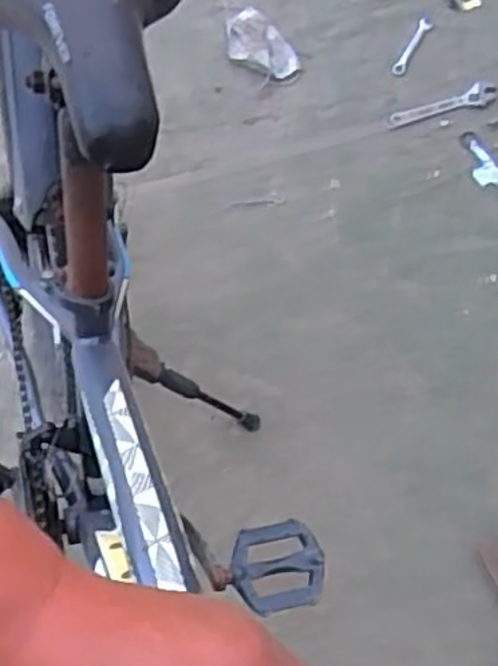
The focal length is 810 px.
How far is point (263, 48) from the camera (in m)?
1.329
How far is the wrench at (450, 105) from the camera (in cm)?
130.8
